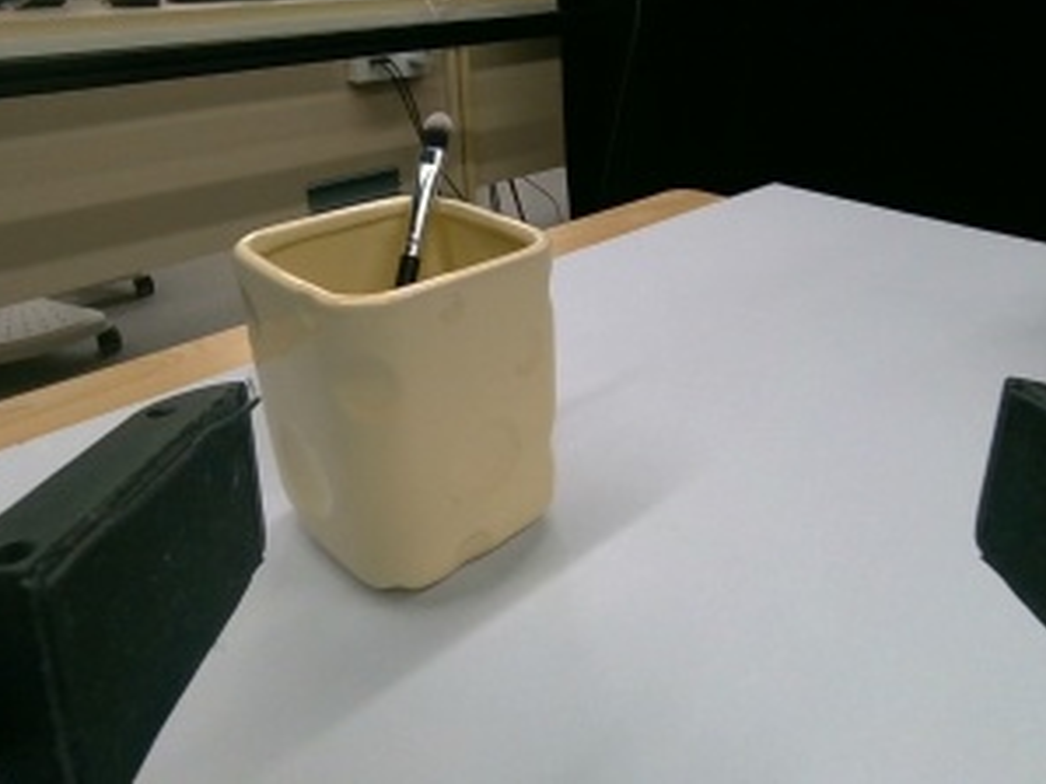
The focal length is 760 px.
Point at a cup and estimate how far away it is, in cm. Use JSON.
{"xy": [404, 372], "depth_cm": 20.8}
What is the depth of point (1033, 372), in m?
0.373
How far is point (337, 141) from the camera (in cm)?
151.5
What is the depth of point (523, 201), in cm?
196.9
